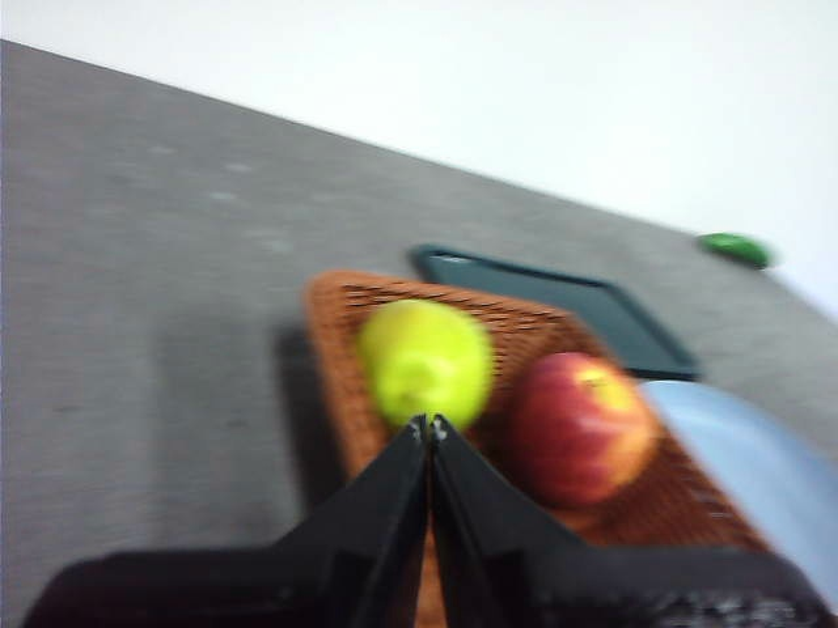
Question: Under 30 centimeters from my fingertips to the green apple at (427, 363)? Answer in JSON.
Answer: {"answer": true}

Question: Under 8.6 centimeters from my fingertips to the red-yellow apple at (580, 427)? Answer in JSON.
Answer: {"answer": false}

